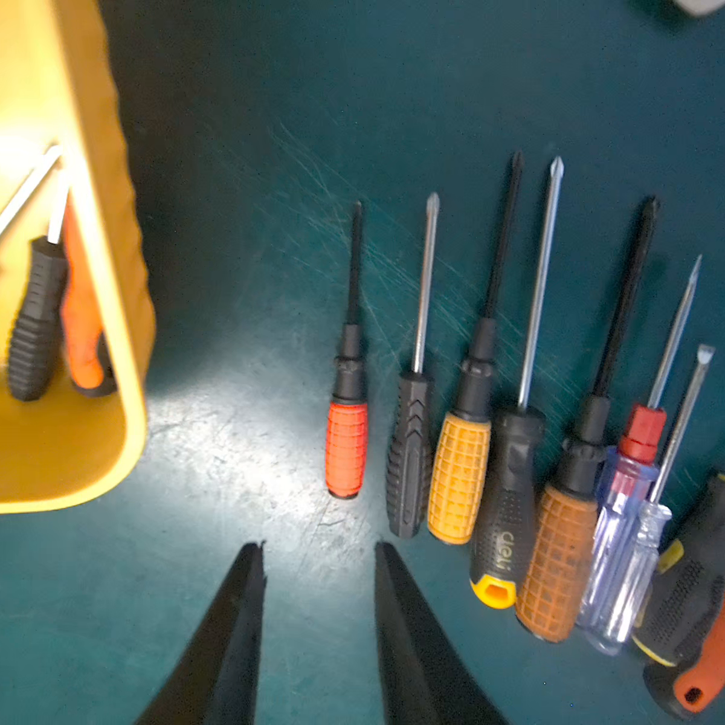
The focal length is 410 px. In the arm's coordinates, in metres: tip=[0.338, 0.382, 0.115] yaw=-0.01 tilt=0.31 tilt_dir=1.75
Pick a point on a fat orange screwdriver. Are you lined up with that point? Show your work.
Fat orange screwdriver: at (347, 426)
Where the gripper would land: (320, 430)
Gap right in the picture: about 0.012 m
Gap up in the picture: about 0.007 m
Picture right, in the arm's axes = (cos(yaw), sin(yaw)) = (cos(-0.01), sin(-0.01)) = (1.000, -0.010)
Picture up, in the arm's axes = (-sin(yaw), cos(yaw)) = (0.010, 1.000)
Move = gap right * picture right + gap up * picture up = 0.012 * (1.000, -0.010) + 0.007 * (0.010, 1.000) = (0.012, 0.007) m
Target = tip + move = (0.338, 0.382) + (0.012, 0.007) = (0.350, 0.389) m
Length of the move = sqrt(0.012^2 + 0.007^2) = 0.014 m
Lined up (within 0.02 m)? 0.014 < 0.02, so yes
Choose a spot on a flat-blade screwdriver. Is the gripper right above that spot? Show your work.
Flat-blade screwdriver: at (408, 464)
Where the gripper would land: (320, 430)
Gap right in the picture: about 0.040 m
Gap up in the picture: about -0.010 m
Picture right, in the arm's axes = (cos(yaw), sin(yaw)) = (cos(-0.01), sin(-0.01)) = (1.000, -0.010)
Picture up, in the arm's axes = (-sin(yaw), cos(yaw)) = (0.010, 1.000)
Move = gap right * picture right + gap up * picture up = 0.040 * (1.000, -0.010) + (-0.010) * (0.010, 1.000) = (0.040, -0.010) m
Target = tip + move = (0.338, 0.382) + (0.040, -0.010) = (0.378, 0.372) m
Length of the move = sqrt(0.040^2 + (-0.010)^2) = 0.041 m
Lined up (within 0.02 m)? 0.041 >= 0.02, so no
